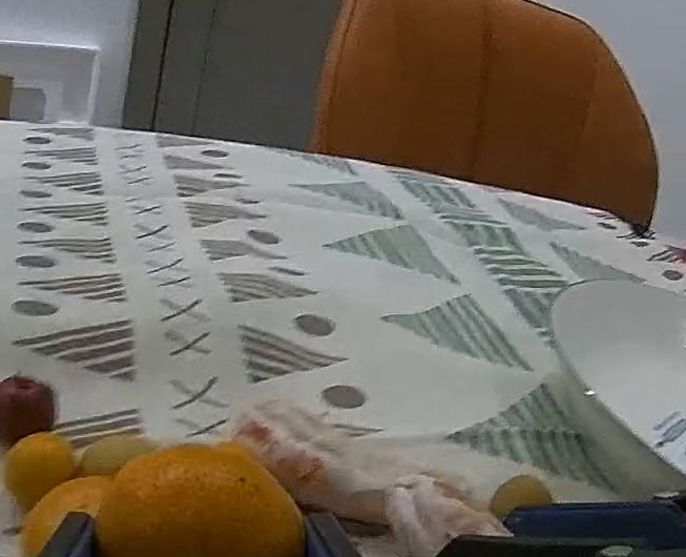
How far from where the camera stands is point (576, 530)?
0.623 feet

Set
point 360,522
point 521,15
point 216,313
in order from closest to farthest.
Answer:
point 360,522
point 216,313
point 521,15

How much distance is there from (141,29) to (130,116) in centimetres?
20.5

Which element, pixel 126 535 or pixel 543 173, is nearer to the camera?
pixel 126 535

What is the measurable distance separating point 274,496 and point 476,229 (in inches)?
16.32

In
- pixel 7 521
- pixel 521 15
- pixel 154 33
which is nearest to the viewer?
pixel 7 521

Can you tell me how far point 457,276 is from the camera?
45.9cm

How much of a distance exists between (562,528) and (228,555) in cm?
10.0

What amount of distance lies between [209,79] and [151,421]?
61.67 inches

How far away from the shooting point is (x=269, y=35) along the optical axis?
173.5cm

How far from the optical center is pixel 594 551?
156mm

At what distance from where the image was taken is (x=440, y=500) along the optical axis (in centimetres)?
20.4

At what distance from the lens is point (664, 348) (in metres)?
0.417

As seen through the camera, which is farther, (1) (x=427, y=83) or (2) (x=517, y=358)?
(1) (x=427, y=83)

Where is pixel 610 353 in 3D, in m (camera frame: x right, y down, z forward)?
(0.141, 0.036, 0.392)

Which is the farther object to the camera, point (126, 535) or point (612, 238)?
point (612, 238)

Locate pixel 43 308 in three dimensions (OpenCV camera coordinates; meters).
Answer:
(-0.125, 0.012, 0.311)

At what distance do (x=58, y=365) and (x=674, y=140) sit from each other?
51.39 inches

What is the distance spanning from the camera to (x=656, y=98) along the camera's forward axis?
4.554 feet

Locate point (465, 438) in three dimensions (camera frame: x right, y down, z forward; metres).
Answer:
(0.052, 0.065, 0.315)

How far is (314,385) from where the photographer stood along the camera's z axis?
0.328 metres

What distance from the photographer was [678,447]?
35.2cm

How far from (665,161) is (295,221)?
1.102 m
